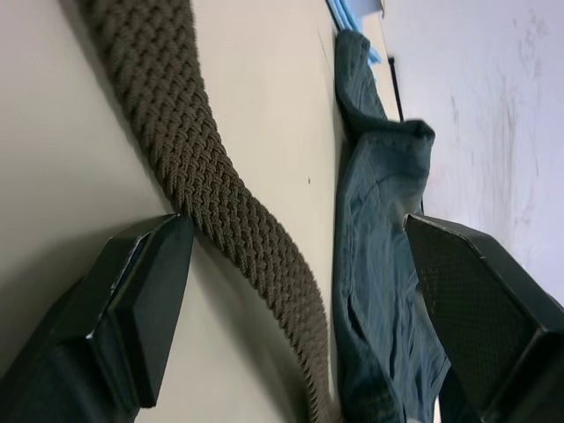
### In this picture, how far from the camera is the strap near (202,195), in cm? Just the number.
9.6

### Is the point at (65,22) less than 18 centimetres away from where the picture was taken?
Yes

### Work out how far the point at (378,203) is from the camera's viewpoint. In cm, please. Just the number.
29.4

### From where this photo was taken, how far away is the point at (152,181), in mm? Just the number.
91

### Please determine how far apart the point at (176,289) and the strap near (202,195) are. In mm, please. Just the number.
27

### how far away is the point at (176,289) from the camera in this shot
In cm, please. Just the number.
8.2

